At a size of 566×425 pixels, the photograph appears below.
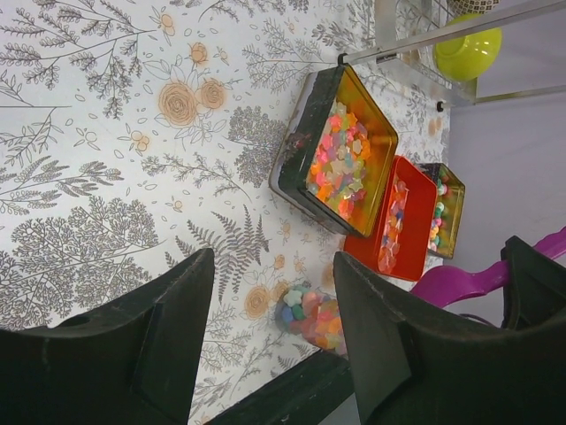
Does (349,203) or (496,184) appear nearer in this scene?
(349,203)

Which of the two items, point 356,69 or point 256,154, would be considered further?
point 356,69

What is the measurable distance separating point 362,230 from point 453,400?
0.447 m

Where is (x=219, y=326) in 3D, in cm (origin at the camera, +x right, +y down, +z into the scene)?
(-6.2, 12.1, 37.9)

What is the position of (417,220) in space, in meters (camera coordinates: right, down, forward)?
(0.268, 0.010, 0.653)

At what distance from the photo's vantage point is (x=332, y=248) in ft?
1.699

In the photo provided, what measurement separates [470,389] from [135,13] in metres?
0.336

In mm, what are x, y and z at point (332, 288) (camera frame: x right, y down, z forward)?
(85, 110, 527)

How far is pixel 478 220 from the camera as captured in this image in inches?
33.24

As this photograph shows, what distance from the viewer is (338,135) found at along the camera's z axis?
48.3cm

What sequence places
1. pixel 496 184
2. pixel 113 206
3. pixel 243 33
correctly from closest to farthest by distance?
pixel 113 206 → pixel 243 33 → pixel 496 184

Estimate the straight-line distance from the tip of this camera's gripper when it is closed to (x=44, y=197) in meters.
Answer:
0.198

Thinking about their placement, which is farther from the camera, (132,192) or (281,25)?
(281,25)

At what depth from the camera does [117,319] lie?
7.4 cm

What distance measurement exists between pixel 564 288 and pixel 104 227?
1.378ft

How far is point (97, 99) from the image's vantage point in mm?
270

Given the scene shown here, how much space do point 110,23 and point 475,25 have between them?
35.9 cm

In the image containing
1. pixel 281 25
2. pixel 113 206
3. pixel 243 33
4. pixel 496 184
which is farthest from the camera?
pixel 496 184

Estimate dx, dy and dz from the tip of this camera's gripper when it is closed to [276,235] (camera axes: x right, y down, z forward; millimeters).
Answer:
(2, 7, 280)

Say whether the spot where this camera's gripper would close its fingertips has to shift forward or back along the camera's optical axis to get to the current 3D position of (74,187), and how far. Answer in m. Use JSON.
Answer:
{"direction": "forward", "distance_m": 0.115}

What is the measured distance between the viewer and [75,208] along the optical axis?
0.874ft

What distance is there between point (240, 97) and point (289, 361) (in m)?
0.344

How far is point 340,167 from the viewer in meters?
0.492

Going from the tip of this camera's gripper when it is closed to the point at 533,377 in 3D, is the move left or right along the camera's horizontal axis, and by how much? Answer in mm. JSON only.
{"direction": "right", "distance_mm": 31}

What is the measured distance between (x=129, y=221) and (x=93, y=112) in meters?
0.092

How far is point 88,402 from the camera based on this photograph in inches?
2.26

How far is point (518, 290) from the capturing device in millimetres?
338
